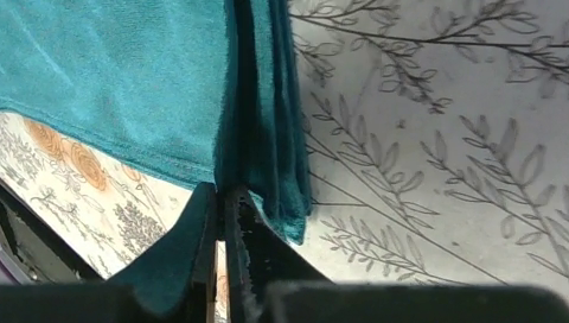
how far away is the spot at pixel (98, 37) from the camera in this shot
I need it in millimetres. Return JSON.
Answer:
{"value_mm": 168}
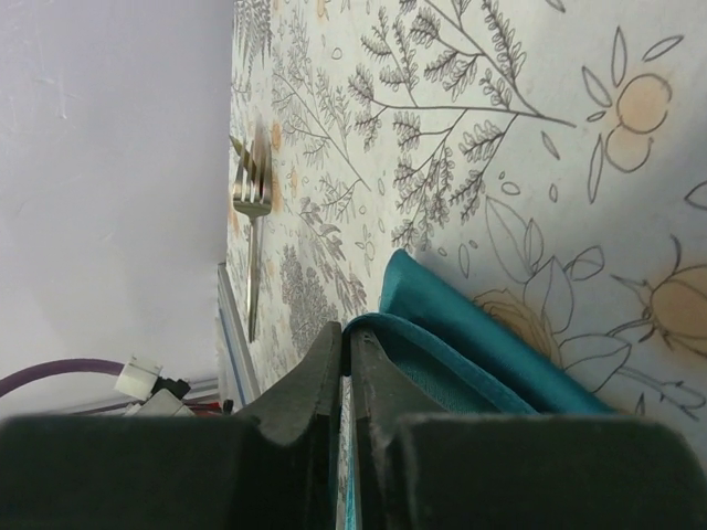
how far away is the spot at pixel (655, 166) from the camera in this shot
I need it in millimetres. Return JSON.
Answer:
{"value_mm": 87}
